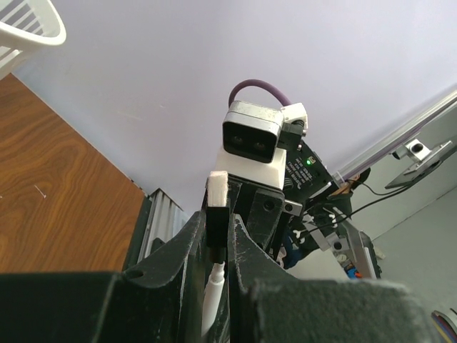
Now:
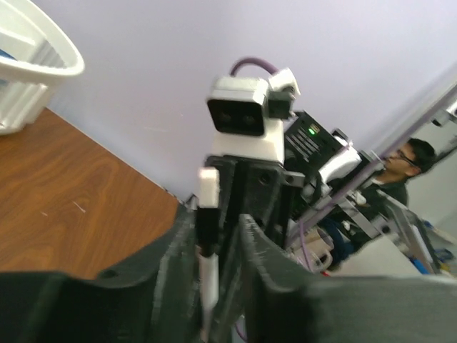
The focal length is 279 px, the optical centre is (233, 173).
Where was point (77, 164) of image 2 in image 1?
[40, 142]
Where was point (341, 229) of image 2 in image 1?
[292, 236]
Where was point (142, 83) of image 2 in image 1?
[124, 66]
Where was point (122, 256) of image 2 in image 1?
[83, 250]
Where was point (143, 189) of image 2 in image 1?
[110, 177]
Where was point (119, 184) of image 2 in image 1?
[85, 170]
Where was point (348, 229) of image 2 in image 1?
[298, 236]
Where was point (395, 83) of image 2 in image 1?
[369, 113]
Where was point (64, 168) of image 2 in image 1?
[25, 144]
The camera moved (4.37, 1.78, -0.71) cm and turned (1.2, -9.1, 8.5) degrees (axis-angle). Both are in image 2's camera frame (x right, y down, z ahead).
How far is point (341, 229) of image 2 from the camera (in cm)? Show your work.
Same point in image 1: (292, 236)
Lens distortion: small
Corrected for the turn = (292, 236) rotated by (-1.2, 9.1, -8.5) degrees = (350, 232)
Parallax in x = 350 - 341 = 9 px, too small to triangulate
Depth: about 139.7 cm
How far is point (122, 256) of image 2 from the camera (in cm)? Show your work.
Same point in image 1: (83, 250)
Lens distortion: small
Corrected for the turn = (83, 250) rotated by (-1.2, 9.1, -8.5) degrees = (147, 268)
Parallax in x = 147 - 122 = 25 px
Pixels from centre = 147 - 233 = -86 px
Depth = (focal length * move right - pixels from centre * move ahead) / parallax = (279 * 4.37 - (-86) * (-0.71)) / 25 = (1219.23 - 61.06) / 25 = 1158.17 / 25 = 46.3 cm
